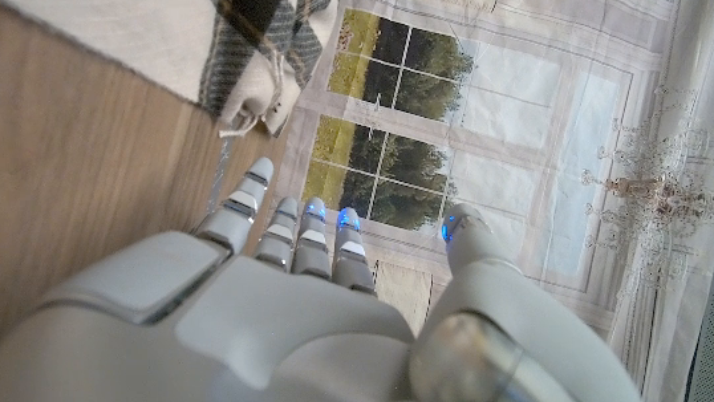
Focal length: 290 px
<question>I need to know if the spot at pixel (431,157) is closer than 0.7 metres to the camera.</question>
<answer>yes</answer>
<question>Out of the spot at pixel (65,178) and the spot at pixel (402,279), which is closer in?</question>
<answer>That would be the spot at pixel (65,178).</answer>
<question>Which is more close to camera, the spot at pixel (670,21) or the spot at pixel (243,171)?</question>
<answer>The spot at pixel (243,171), I think.</answer>
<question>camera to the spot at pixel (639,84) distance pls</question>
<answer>0.592 metres.</answer>
